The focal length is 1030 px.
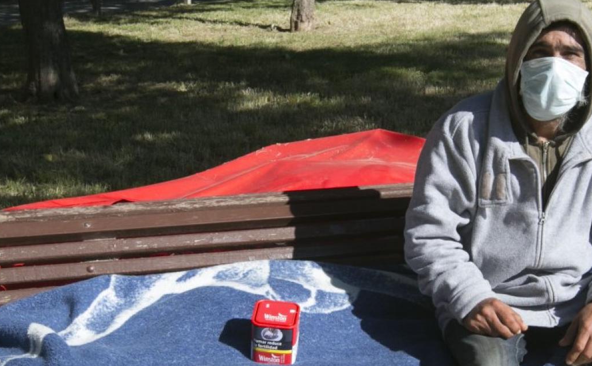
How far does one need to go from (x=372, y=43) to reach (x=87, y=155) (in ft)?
19.1

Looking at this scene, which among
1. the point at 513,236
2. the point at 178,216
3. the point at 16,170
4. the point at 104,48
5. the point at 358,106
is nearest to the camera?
the point at 513,236

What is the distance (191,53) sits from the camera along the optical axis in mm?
11539

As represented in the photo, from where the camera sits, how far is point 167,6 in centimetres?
1702

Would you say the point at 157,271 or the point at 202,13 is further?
the point at 202,13

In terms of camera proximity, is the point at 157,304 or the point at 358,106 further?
the point at 358,106

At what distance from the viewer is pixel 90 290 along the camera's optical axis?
332 centimetres

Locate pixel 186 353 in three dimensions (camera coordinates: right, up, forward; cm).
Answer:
(-32, -50, 301)

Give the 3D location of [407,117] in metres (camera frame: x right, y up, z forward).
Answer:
(0.85, 0.50, 7.83)

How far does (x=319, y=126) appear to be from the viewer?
7.66 metres

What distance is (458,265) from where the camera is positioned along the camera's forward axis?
9.71ft

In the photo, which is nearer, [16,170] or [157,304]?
[157,304]

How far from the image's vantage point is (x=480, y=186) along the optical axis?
3.03 metres

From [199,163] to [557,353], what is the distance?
13.0 ft

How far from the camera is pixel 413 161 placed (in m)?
4.50

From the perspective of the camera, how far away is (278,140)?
7.25m

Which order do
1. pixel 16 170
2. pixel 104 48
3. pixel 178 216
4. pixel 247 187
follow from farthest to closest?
1. pixel 104 48
2. pixel 16 170
3. pixel 247 187
4. pixel 178 216

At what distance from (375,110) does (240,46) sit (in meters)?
4.12

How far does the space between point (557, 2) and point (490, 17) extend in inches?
472

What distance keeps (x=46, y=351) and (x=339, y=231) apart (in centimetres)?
121

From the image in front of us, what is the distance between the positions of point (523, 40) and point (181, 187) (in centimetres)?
178

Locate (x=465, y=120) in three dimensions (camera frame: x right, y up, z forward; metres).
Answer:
(0.51, 0.19, 3.07)

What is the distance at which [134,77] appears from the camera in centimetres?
1004
